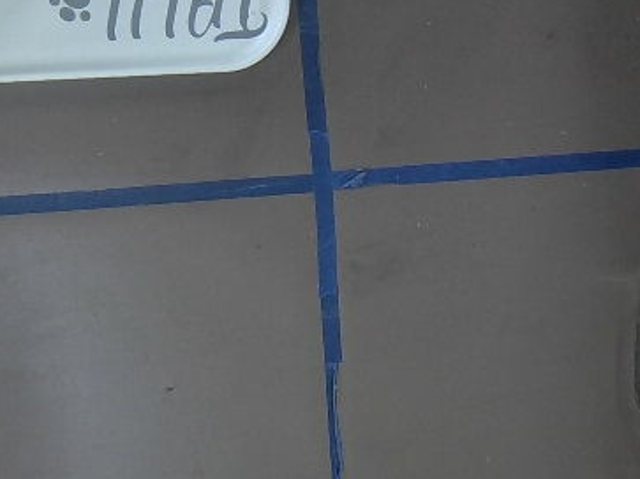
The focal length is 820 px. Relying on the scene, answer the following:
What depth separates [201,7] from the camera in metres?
0.418

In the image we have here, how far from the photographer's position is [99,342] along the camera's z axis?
44.7 cm

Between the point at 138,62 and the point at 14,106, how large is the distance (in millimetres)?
68

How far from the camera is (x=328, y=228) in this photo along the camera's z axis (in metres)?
0.441

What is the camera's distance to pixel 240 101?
42.9 centimetres

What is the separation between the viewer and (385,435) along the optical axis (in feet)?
1.511

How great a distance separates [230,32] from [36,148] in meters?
0.117

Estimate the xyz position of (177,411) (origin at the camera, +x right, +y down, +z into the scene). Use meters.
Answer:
(-0.080, 0.096, 0.454)

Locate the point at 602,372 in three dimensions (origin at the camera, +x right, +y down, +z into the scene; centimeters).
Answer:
(16.0, 7.5, 45.8)

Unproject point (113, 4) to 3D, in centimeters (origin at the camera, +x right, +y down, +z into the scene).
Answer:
(-10.2, -11.6, 41.7)

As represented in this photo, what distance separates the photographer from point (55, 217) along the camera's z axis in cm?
43.6

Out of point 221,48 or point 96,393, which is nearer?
point 221,48

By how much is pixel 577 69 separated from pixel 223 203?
198 mm

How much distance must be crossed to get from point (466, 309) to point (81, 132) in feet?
0.736

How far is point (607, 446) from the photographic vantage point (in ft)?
1.526

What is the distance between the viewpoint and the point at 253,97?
0.429 m

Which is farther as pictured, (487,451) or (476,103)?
(487,451)

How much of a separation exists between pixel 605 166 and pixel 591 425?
148 millimetres

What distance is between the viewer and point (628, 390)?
0.460 metres

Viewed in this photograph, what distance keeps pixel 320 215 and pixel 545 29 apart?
150 mm
